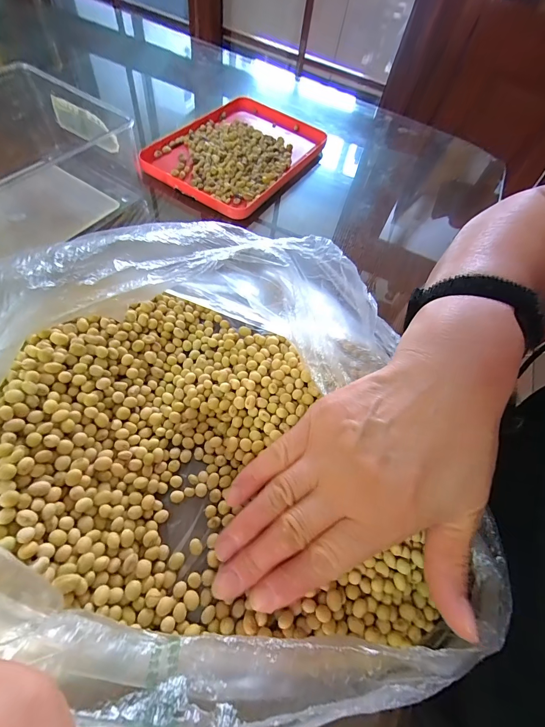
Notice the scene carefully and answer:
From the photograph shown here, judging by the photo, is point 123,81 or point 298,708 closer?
point 298,708

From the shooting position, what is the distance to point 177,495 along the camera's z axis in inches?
7.80

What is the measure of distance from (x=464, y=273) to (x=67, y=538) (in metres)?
0.267

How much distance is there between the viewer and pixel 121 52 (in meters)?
1.189

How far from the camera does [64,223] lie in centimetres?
30.1

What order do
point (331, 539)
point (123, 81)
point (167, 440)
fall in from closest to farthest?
point (331, 539), point (167, 440), point (123, 81)

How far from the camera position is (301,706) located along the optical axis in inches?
4.67

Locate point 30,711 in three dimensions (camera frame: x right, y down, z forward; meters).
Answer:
(-0.055, 0.079, 0.075)

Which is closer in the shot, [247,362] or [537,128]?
[247,362]

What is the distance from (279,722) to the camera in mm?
115

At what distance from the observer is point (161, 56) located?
3.788 feet

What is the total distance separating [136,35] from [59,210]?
1275 mm

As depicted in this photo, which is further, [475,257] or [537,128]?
[537,128]

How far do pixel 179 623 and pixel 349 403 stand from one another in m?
0.141

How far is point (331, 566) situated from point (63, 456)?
0.149 meters

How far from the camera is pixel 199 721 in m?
0.114

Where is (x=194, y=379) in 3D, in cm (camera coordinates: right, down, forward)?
(-5.4, 1.1, 22.8)

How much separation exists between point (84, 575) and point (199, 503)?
64 millimetres

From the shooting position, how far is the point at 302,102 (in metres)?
1.178

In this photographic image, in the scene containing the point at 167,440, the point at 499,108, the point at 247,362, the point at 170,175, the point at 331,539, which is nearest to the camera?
the point at 331,539

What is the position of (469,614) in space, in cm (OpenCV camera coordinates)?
(8.5, 10.9, 14.4)

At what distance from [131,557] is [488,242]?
11.48 inches

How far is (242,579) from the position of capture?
0.168 metres
